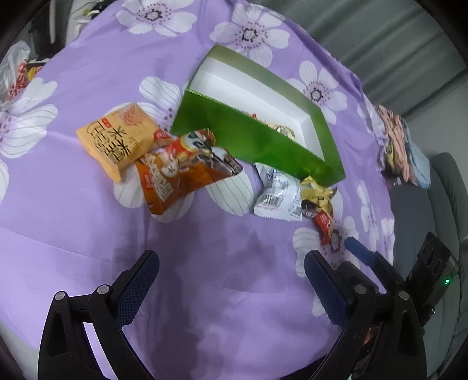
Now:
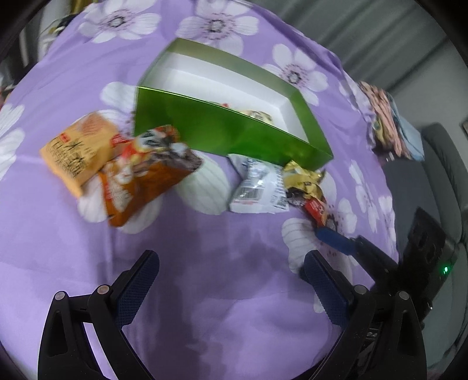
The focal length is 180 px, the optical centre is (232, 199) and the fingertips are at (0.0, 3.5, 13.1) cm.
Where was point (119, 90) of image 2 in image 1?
[157, 85]
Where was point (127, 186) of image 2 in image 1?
[170, 180]
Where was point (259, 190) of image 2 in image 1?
[280, 199]
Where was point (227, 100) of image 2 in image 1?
[255, 111]
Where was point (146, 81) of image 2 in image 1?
[191, 84]
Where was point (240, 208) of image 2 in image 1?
[262, 212]
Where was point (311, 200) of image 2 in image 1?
[322, 213]
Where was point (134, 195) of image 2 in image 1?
[175, 188]
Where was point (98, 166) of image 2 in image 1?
[137, 156]
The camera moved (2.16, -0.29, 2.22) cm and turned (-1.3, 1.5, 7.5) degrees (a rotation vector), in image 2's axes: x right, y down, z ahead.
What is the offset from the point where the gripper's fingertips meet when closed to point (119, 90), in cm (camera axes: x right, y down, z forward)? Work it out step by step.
In image 1: (157, 85)
Lens distortion: too large to triangulate
Depth ≈ 18.4 cm
Right of the camera ≈ -16.0 cm
Down from the camera ≈ -15.6 cm
From the fingertips = (right, down, depth) - fingertips = (-16.0, -15.6, 18.4) - (0.0, 3.5, 13.1) = (-16.0, -19.1, 5.3) cm
Between the fingers? no
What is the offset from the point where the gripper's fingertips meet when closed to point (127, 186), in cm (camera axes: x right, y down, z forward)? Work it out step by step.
In image 1: (170, 180)
Lens distortion: too large to triangulate
Depth ≈ 11.4 cm
Right of the camera ≈ -7.6 cm
Down from the camera ≈ -0.9 cm
From the fingertips = (right, down, depth) - fingertips = (-7.6, -0.9, 11.4) - (0.0, 3.5, 13.1) = (-7.6, -4.4, -1.7) cm
Between the fingers? no
